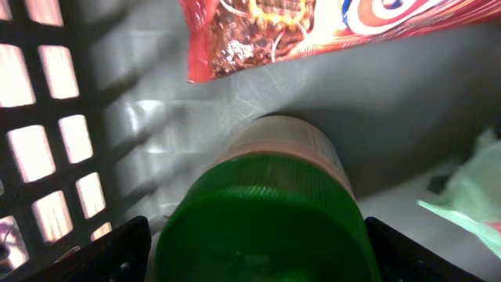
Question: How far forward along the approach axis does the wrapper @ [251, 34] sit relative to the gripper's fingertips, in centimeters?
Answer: 5.7 cm.

